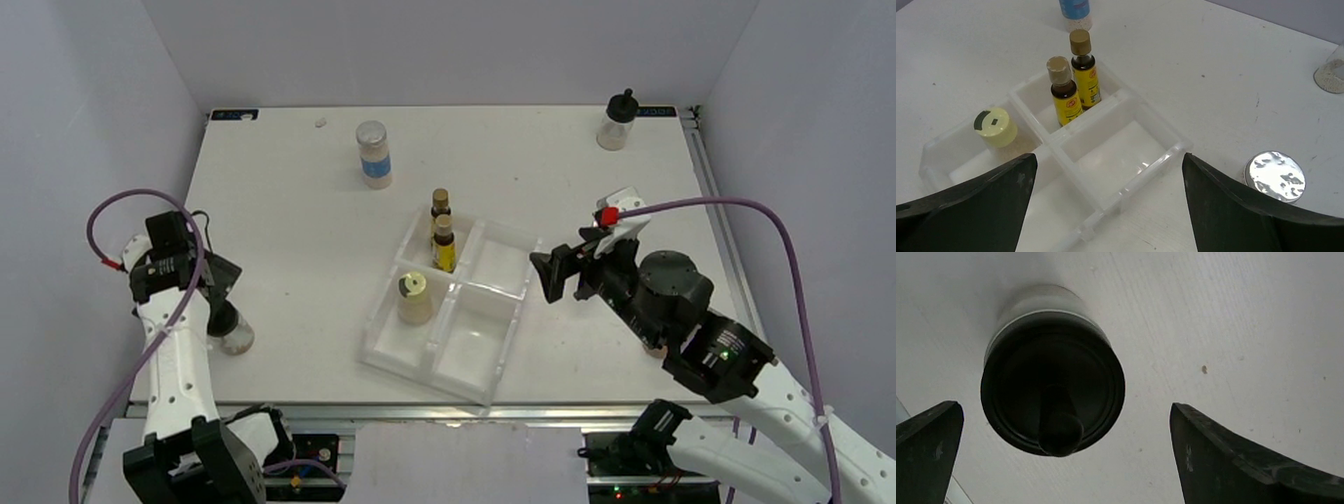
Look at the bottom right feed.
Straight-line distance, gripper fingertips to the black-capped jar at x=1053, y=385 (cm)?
1.4 centimetres

